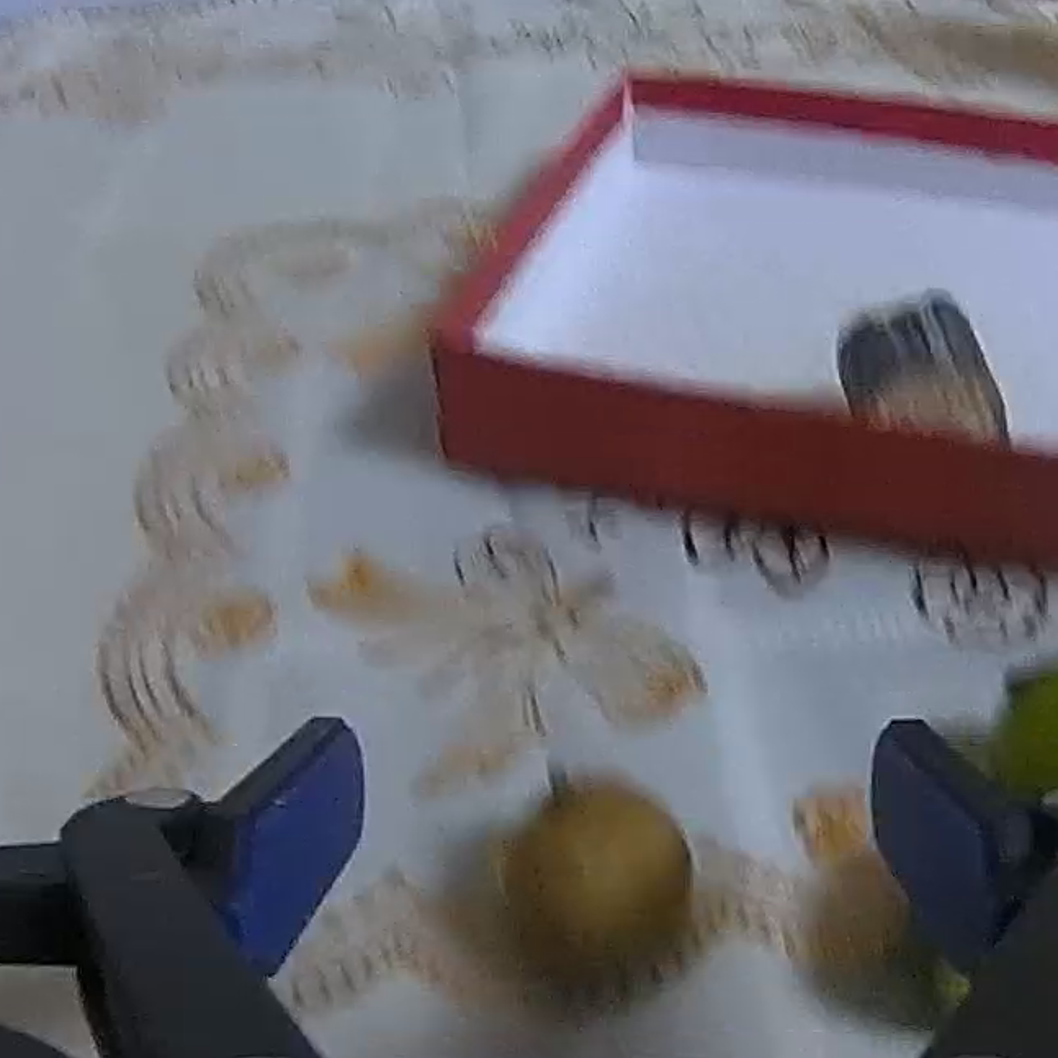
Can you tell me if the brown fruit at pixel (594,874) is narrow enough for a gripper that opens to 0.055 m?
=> yes
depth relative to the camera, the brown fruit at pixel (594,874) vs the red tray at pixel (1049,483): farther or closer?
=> closer
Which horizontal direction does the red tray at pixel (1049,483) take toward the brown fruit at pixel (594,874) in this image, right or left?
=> left
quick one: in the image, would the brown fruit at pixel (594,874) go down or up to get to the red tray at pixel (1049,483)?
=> up
